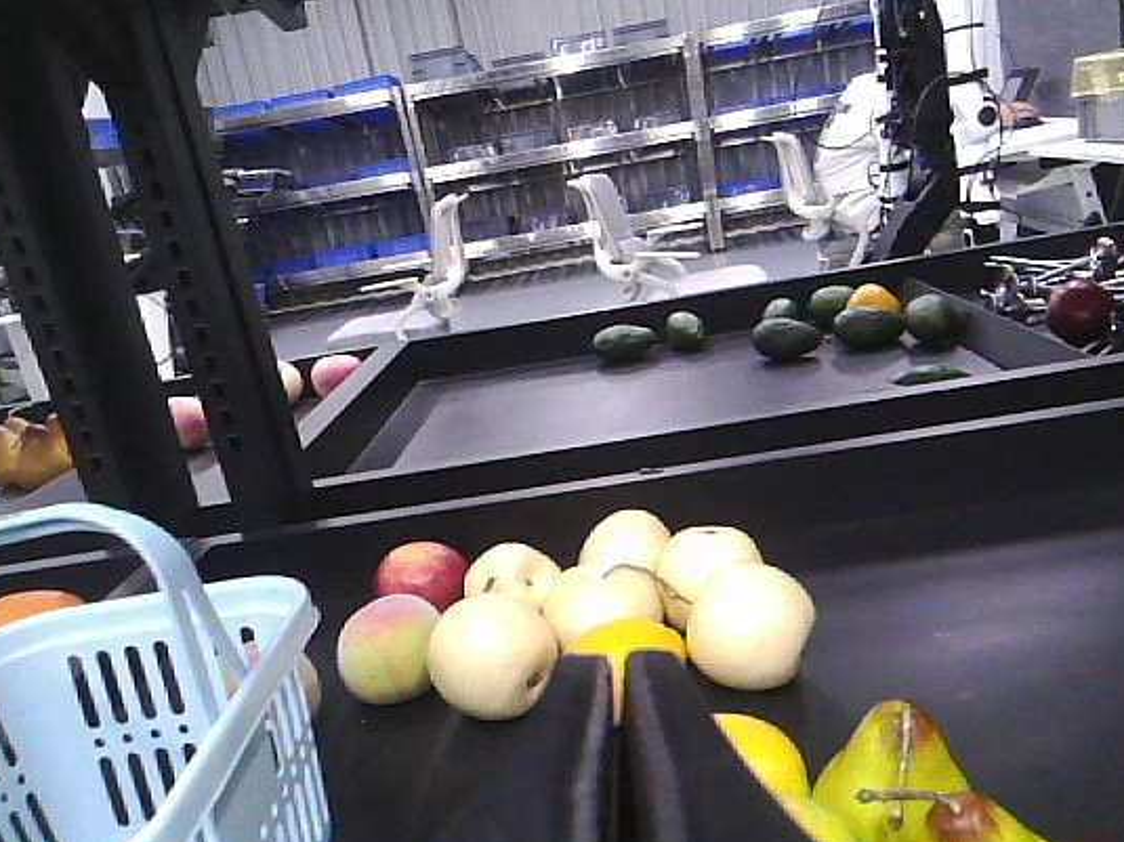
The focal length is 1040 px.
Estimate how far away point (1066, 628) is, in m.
0.679
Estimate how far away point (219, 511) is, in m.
1.040
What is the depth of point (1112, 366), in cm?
96.4
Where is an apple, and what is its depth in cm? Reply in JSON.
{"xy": [494, 647], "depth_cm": 66.6}
